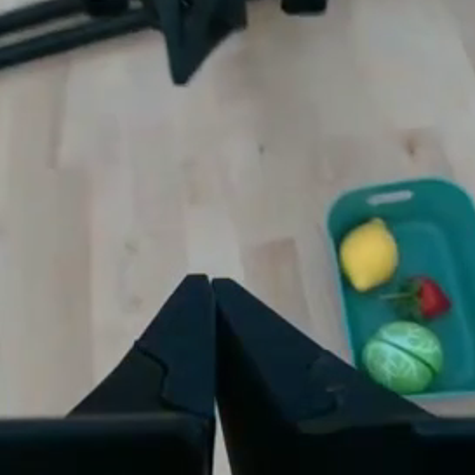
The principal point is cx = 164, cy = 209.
Roughly where is the teal tupperware relative to the camera, in m? Use x right, y up, z backward for the axes and give x, y, z.
Answer: (0.209, 0.000, -0.450)
Locate the yellow lemon in 3D relative to the camera. Output x, y, z in m, where the axes are x right, y up, z backward.
Answer: (0.152, -0.035, -0.425)
